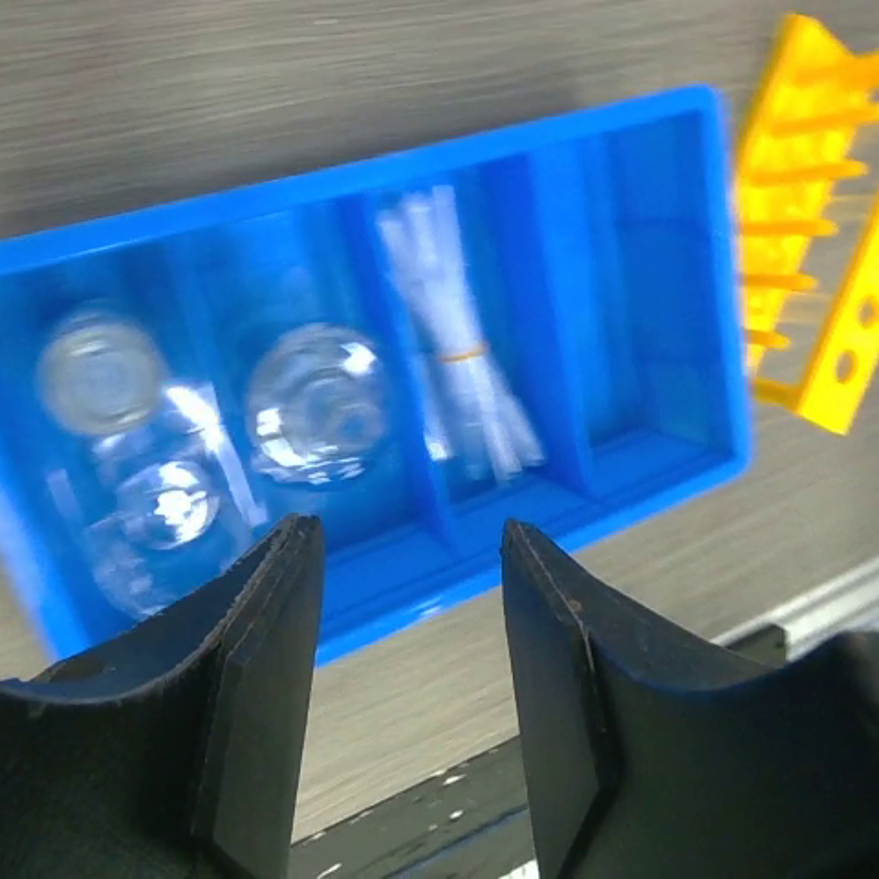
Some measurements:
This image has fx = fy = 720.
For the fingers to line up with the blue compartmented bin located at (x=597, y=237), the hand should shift 105 mm right.
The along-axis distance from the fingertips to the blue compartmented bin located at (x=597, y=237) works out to 276 mm.
